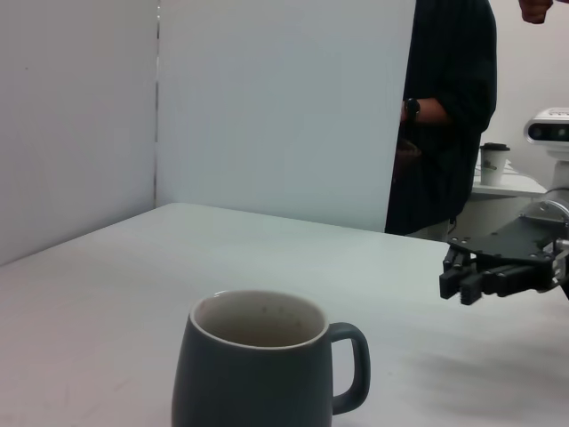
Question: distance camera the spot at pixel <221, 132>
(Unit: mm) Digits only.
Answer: 904

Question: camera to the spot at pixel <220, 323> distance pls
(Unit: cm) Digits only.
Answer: 33.2

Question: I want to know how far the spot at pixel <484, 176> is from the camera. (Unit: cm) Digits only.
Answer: 178.2

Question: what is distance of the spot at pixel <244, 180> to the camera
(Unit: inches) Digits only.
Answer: 36.2

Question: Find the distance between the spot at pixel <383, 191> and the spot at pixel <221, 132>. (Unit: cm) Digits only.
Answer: 28.4

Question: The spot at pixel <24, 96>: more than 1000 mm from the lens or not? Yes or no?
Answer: no

